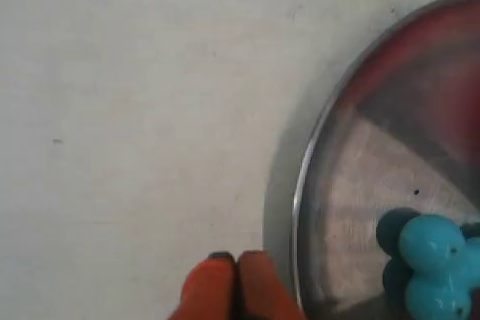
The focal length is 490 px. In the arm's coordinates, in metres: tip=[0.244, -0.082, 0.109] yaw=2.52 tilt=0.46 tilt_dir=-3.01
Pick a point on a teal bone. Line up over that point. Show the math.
Teal bone: at (476, 264)
Where the gripper would land: (152, 212)
Gap right in the picture ≈ 0.151 m
Gap up in the picture ≈ -0.026 m
Picture right, in the arm's axes = (cos(yaw), sin(yaw)) = (cos(2.52), sin(2.52)) = (-0.813, 0.582)
Picture up, in the arm's axes = (-sin(yaw), cos(yaw)) = (-0.582, -0.813)
Move = gap right * picture right + gap up * picture up = 0.151 * (-0.813, 0.582) + (-0.026) * (-0.582, -0.813) = (-0.108, 0.109) m
Target = tip + move = (0.244, -0.082) + (-0.108, 0.109) = (0.136, 0.027) m
Distance to move = sqrt((-0.108)^2 + 0.109^2) = 0.153 m
Lined up before the move (within 0.02 m)? 0.153 >= 0.02, so no
